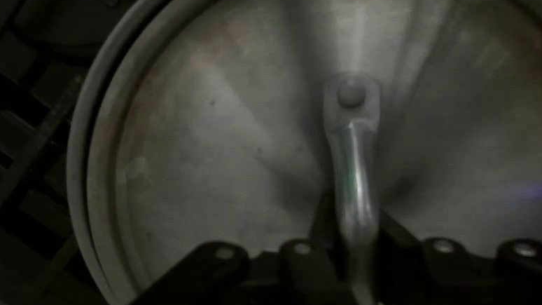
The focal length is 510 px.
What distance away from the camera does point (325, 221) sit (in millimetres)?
159

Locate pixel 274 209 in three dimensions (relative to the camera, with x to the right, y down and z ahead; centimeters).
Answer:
(0.1, 2.0, 17.7)

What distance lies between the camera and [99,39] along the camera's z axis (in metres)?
0.30

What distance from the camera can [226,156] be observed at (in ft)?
0.58

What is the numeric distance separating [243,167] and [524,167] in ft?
0.31

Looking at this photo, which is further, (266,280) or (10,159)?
(10,159)

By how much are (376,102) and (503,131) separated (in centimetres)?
4.5

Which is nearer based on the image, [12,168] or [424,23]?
[424,23]

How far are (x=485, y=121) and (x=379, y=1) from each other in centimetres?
5.3

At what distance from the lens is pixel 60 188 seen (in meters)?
0.32

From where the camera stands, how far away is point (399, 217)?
17.4 cm

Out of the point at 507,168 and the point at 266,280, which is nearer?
the point at 266,280

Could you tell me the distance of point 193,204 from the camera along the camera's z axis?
0.18 metres

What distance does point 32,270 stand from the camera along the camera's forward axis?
0.32 meters

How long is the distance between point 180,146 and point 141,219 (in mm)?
31

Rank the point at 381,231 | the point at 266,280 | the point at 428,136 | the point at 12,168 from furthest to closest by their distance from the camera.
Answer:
1. the point at 12,168
2. the point at 428,136
3. the point at 381,231
4. the point at 266,280

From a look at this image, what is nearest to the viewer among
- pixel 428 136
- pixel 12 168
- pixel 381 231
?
pixel 381 231

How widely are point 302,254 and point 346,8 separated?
0.09 meters

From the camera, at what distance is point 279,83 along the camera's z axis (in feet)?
0.57

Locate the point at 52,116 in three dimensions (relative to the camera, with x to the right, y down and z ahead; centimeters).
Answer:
(-12.1, -2.0, 28.0)

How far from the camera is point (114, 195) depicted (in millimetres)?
184

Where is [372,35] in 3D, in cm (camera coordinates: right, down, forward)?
(3.3, -3.8, 16.9)

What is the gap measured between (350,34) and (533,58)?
60 mm
